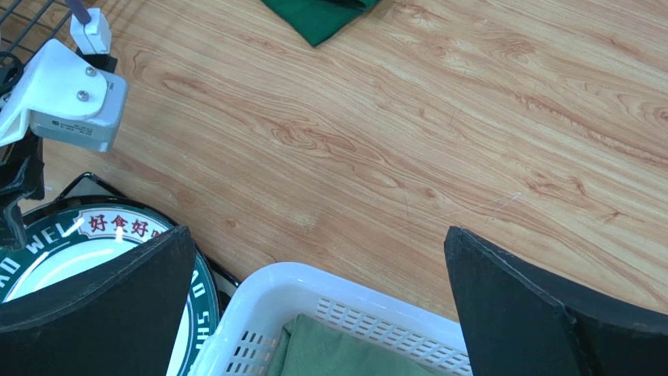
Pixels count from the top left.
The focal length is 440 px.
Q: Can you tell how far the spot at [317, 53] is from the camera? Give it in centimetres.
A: That's 45.2 cm.
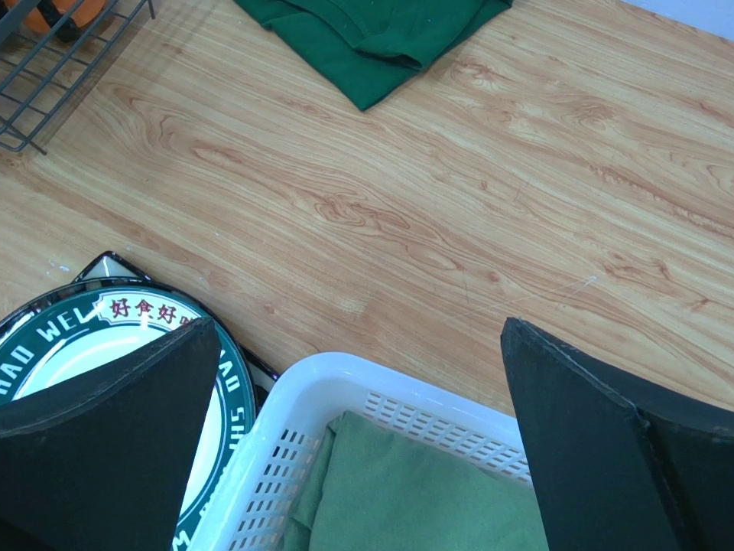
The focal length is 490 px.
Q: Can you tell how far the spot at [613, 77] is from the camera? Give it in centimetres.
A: That's 46.7 cm.
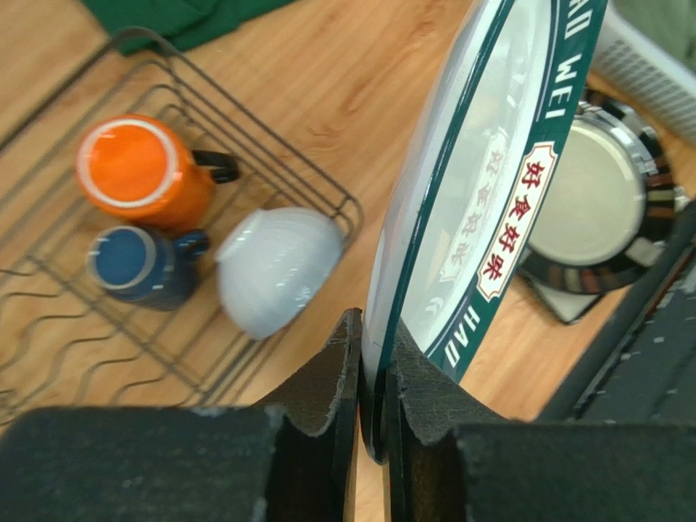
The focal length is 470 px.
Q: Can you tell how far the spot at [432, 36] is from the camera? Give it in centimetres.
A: That's 52.4 cm.
